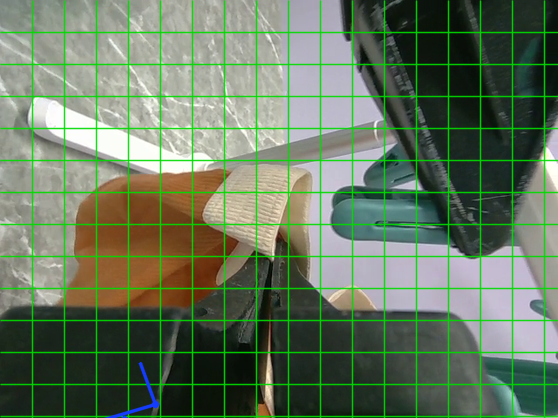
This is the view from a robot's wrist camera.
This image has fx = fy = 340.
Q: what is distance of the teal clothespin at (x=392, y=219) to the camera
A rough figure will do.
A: 11 cm
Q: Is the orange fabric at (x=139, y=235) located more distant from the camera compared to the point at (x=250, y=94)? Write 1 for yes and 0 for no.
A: 0
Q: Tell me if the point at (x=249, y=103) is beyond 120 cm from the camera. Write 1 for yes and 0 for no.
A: 0
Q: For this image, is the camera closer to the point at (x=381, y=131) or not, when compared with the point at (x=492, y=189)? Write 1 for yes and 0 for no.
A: 0
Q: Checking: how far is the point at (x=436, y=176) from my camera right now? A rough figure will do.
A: 11 cm
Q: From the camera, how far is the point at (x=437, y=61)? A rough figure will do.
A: 10 cm
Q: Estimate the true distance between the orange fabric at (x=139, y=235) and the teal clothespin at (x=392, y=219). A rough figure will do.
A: 12 cm
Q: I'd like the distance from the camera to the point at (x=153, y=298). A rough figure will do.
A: 16 cm
